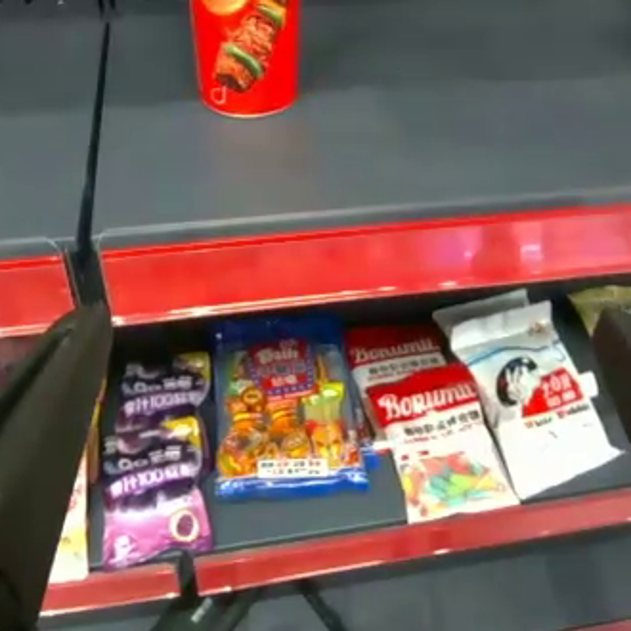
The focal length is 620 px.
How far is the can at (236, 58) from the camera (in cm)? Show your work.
Real size ≈ 6.5 cm
Opposite edges: (195, 58), (297, 58)
Apparent size = 297 - 195 = 102 px
Depth = focal length · real size / apparent size = 620 · 6.5 / 102 = 39.5 cm
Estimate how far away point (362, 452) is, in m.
0.703
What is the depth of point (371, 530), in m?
0.665
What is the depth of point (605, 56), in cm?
46.8
